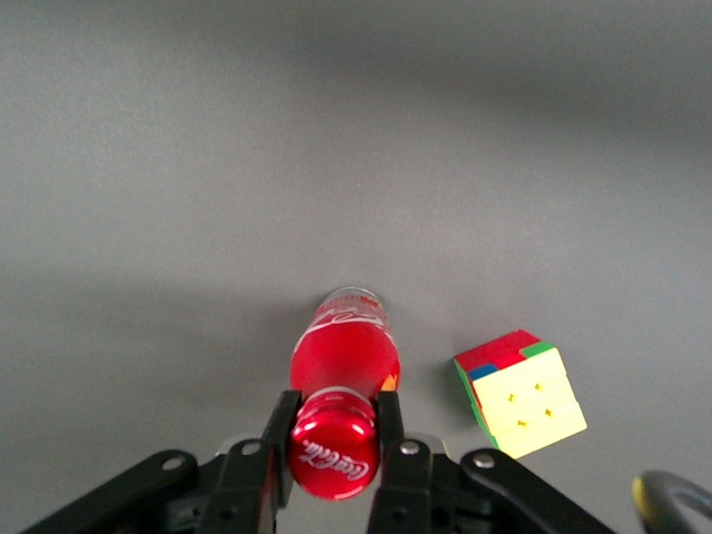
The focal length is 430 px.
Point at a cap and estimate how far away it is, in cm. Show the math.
Position in the image: (335, 453)
Edges: (290, 443), (377, 443)
Apparent size = 377 - 290 = 87 px
Physical size ≈ 2.4 cm
Distance from the camera = focal length · physical size / apparent size = 430 · 2.4 / 87 = 11.9 cm
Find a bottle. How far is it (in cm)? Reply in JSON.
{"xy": [345, 358], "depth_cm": 15.9}
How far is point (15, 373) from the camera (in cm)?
27.7
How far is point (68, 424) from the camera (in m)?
0.280
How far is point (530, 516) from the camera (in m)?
0.083
